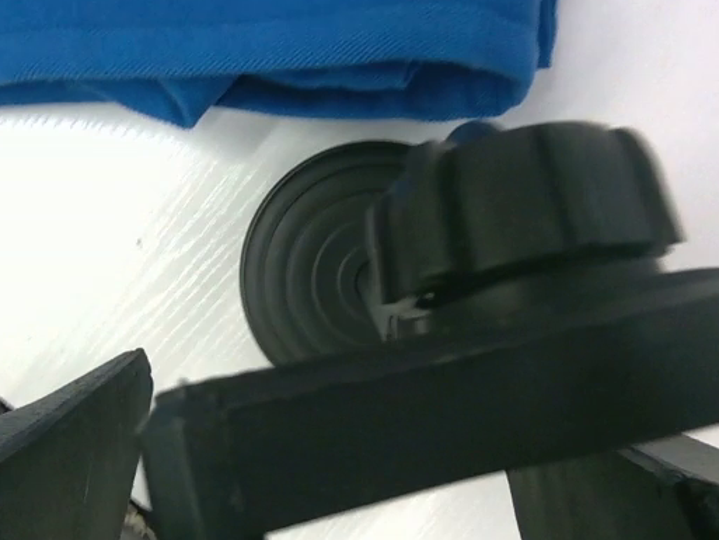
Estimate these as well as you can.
Camera-to-pixel (18, 331) range (inches)? about 9.9 in
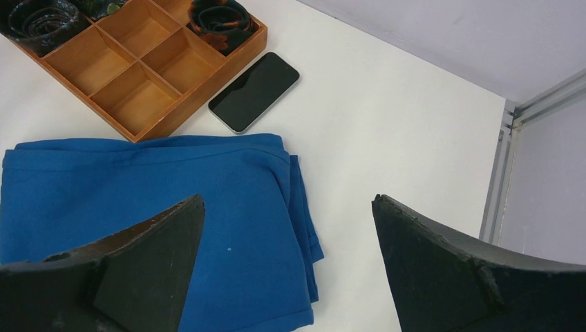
Camera-to-pixel (461, 226) range (inches)? about 17.8 in
